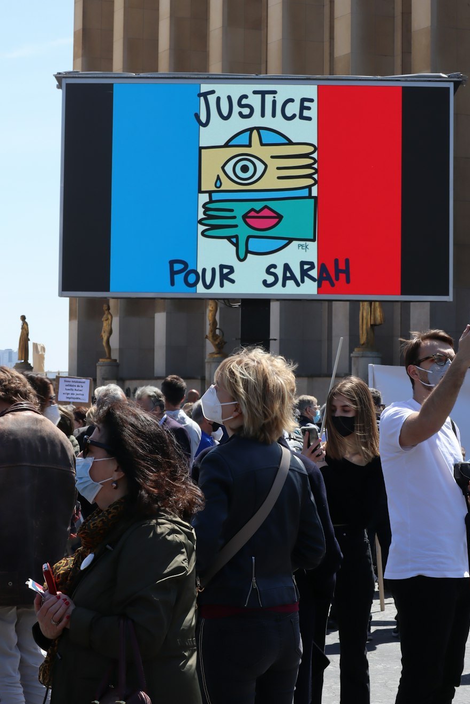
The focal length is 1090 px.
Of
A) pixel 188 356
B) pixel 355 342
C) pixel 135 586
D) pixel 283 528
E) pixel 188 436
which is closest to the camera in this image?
pixel 135 586

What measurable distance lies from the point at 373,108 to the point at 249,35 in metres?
24.0

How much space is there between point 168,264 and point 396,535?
198 inches

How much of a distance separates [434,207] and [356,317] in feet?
58.5

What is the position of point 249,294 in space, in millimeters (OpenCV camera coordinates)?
(125, -491, 9232)

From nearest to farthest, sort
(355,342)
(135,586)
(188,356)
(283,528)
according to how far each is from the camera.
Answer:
1. (135,586)
2. (283,528)
3. (355,342)
4. (188,356)

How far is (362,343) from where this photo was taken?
2604 cm

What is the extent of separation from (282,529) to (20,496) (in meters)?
1.74

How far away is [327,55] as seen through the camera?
30.5 m

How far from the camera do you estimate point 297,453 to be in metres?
4.96

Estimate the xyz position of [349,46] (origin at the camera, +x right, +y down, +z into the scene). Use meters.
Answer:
(2.86, -7.65, 27.19)

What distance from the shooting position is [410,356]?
487cm

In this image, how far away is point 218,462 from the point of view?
4.07 m

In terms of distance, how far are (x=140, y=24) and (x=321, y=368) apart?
15561 millimetres

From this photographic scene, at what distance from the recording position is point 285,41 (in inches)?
1155

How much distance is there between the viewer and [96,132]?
9.60 meters

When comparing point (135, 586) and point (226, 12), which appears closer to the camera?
point (135, 586)

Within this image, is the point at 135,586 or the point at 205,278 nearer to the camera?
the point at 135,586

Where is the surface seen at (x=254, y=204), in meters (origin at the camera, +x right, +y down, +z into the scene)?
(0.16, -1.26, 9.25)

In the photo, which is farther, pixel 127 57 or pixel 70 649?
pixel 127 57

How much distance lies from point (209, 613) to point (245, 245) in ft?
18.4

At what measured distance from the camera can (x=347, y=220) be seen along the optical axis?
31.4ft

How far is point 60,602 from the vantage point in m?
3.32
